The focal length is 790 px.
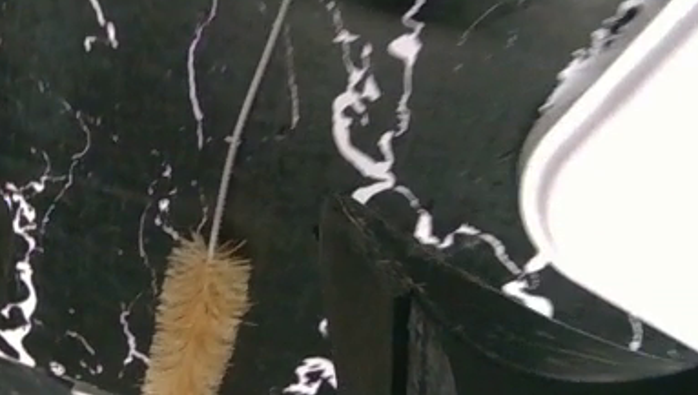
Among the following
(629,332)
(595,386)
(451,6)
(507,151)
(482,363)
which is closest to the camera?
(595,386)

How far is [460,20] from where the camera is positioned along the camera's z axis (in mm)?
195

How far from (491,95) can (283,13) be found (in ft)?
0.184

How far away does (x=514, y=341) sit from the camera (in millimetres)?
84

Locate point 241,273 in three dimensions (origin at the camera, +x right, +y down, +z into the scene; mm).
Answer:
(-35, 24, 253)

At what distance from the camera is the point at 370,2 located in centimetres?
19.5

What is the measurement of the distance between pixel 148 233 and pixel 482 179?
0.106 meters

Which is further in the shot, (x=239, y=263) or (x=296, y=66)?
(x=239, y=263)

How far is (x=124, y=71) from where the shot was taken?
0.715 feet

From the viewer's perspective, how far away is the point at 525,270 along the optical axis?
239mm

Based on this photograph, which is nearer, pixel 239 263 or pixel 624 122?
pixel 624 122

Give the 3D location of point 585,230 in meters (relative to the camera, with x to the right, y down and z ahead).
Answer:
(0.058, 0.007, 0.213)

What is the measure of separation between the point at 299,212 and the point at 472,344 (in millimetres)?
160

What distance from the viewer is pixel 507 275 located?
241 mm

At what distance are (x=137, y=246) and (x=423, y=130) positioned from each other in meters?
0.105

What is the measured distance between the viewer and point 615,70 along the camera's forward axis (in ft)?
0.632

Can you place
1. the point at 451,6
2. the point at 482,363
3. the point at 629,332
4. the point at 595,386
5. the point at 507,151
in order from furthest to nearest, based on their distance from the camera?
the point at 629,332, the point at 507,151, the point at 451,6, the point at 482,363, the point at 595,386

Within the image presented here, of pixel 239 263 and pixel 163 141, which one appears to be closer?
pixel 163 141

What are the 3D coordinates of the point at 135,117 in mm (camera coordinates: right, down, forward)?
(-63, -24, 227)

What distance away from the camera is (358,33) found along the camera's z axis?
201mm

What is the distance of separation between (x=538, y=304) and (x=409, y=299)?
0.514 ft

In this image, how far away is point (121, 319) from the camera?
280mm
